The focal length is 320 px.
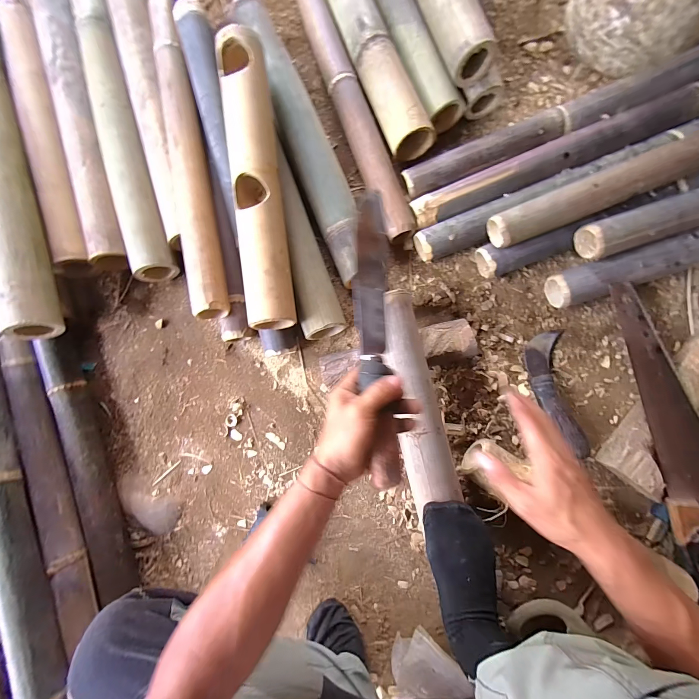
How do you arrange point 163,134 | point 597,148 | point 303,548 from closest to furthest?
point 303,548
point 597,148
point 163,134

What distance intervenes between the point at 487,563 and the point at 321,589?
0.309 metres

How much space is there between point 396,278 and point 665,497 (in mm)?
563

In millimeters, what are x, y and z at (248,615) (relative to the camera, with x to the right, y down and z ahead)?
(-88, 230, 273)

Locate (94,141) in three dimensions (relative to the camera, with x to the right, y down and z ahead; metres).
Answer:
(-0.508, -0.415, 0.630)

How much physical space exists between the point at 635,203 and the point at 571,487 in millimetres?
500

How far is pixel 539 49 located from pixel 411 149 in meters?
0.335

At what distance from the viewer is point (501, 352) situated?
1.930 ft

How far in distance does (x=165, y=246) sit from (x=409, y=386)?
525 millimetres

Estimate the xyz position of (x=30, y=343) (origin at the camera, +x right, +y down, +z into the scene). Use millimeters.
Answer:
(-619, -11, 613)

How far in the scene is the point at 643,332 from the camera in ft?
1.670

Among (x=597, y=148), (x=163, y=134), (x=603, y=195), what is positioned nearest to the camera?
(x=603, y=195)

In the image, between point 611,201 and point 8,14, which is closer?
point 611,201

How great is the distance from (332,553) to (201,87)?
2.936ft

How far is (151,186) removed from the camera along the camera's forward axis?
612 millimetres

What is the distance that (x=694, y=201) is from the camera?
0.476 meters

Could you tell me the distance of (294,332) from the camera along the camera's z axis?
2.017 feet

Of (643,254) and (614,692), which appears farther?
(643,254)

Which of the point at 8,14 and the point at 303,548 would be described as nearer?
the point at 303,548

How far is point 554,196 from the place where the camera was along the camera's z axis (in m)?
0.484

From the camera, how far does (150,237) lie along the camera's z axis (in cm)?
59.7

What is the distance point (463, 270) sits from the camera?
0.600 meters

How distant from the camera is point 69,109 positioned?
0.626 meters
